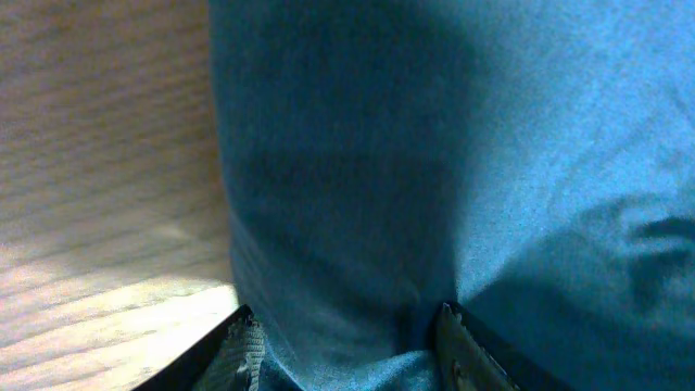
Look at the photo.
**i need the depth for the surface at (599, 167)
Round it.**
Around 10 cm

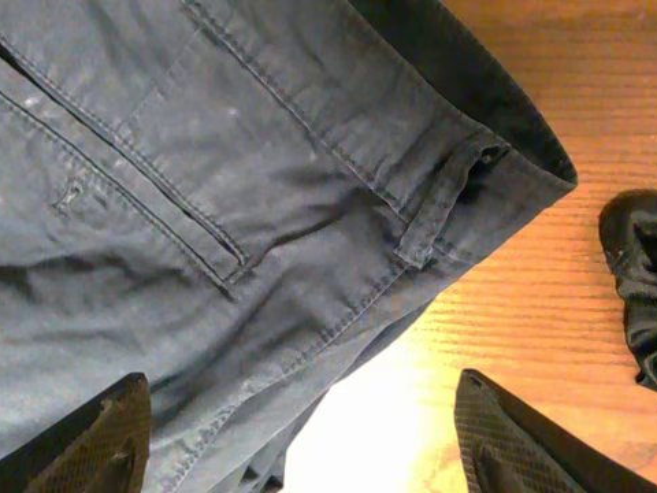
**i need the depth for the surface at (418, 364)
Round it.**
Around 21 cm

